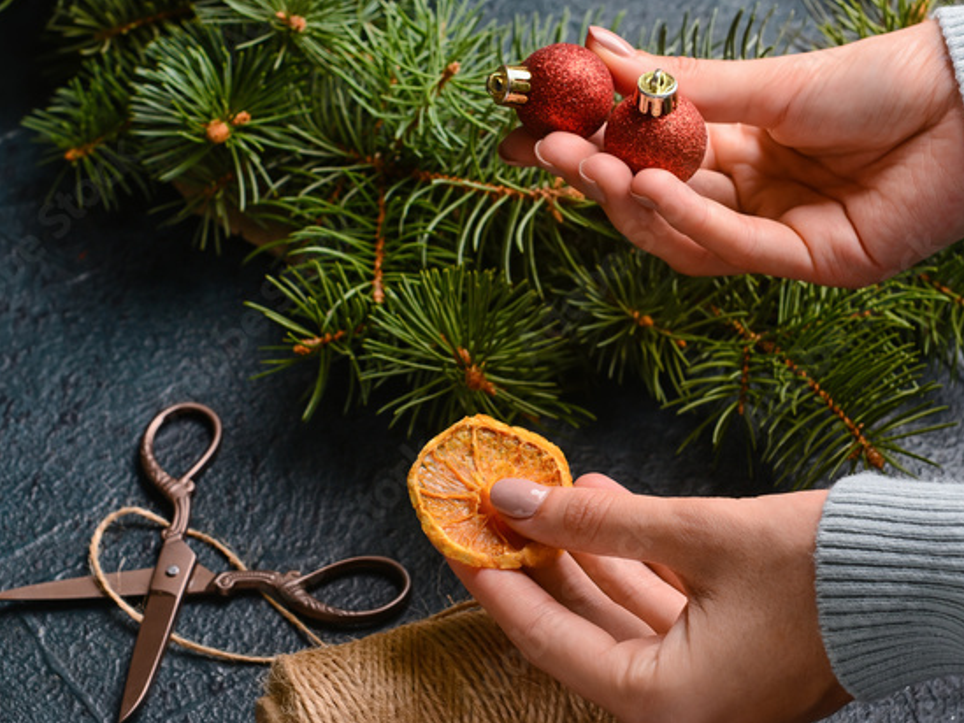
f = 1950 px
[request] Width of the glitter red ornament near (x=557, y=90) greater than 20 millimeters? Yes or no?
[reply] Yes.
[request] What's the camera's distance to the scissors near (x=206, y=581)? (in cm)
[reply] 81.1 centimeters.
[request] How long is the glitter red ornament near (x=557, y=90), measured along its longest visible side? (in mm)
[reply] 50 millimeters.
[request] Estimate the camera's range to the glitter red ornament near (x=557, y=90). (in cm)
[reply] 75.8 centimeters.
